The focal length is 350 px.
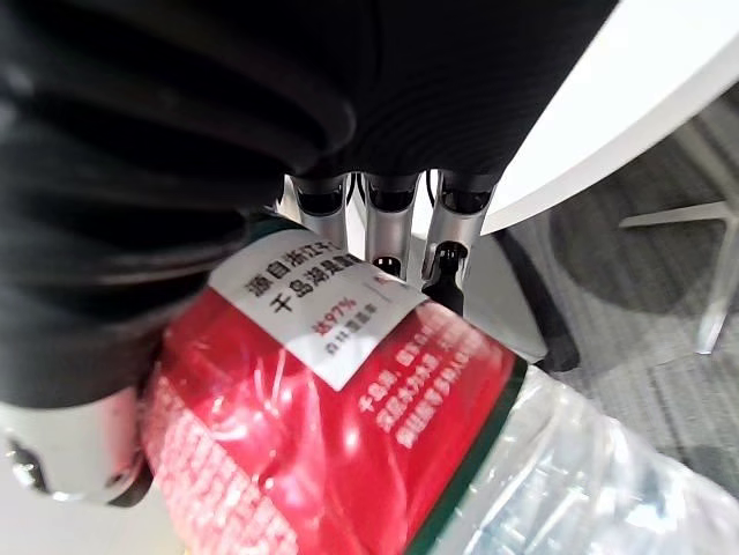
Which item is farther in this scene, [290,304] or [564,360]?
[564,360]

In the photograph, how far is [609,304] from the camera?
2.221ft

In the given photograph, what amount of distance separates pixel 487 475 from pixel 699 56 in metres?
0.201

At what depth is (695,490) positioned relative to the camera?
0.069 meters

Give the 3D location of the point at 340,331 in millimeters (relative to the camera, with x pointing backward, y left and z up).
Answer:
(-75, 4, -9)

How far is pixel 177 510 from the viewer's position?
0.238ft

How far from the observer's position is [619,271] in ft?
2.238

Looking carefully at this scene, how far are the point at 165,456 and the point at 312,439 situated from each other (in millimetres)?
34

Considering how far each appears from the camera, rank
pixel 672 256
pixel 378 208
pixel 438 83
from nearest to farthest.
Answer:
pixel 438 83 → pixel 378 208 → pixel 672 256

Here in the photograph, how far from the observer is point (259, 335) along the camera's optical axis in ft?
0.247

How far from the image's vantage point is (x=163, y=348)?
0.246 ft

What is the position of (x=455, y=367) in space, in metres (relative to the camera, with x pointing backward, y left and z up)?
(-0.075, -0.021, -0.016)

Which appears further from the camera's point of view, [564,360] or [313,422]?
[564,360]

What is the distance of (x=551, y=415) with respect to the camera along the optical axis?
74mm

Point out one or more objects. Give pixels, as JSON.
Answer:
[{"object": "water bottle", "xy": [348, 452]}]

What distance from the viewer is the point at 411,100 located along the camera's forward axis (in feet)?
0.184

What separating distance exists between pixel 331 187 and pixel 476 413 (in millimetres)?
77

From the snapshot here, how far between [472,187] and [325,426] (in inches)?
3.22
